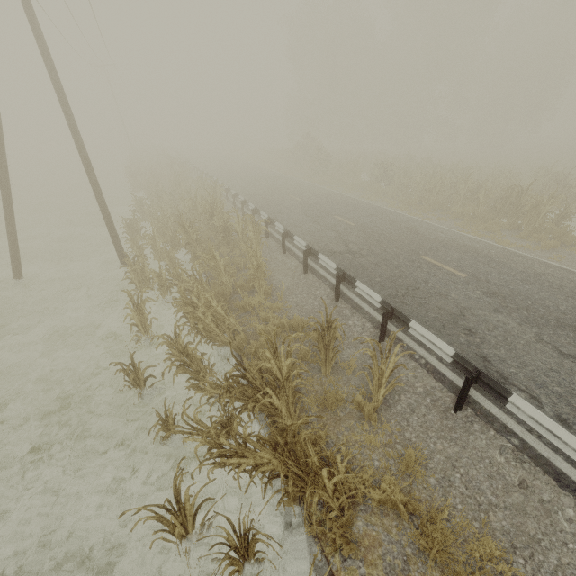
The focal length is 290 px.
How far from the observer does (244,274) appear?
33.1 feet

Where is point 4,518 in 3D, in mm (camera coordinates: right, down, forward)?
(-4603, 3754, 4684)

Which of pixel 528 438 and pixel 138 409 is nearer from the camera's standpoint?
pixel 528 438

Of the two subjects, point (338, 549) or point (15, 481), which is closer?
point (338, 549)

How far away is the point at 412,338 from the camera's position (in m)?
6.71

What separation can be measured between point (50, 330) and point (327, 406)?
29.3 ft

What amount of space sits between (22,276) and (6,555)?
10.2 m

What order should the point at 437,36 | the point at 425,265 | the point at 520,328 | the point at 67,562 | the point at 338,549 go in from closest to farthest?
the point at 338,549 < the point at 67,562 < the point at 520,328 < the point at 425,265 < the point at 437,36

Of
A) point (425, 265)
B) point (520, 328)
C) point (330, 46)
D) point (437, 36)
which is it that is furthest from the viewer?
point (330, 46)

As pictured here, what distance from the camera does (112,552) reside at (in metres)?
4.27

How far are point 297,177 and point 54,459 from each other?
1033 inches

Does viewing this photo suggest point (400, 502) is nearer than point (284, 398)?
Yes

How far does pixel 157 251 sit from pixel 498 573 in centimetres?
1238

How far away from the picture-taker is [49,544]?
14.4ft

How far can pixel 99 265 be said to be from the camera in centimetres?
1280

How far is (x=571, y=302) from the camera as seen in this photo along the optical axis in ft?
24.8

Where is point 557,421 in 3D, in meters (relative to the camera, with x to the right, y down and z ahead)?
(4.46, 2.21, 4.76)

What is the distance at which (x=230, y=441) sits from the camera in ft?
17.0

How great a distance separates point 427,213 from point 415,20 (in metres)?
34.0

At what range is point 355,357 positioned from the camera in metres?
6.48

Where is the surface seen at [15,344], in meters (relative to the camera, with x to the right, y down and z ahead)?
(-8.00, 1.65, 8.46)

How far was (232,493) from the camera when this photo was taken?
4887 mm

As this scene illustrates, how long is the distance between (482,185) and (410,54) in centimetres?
3229
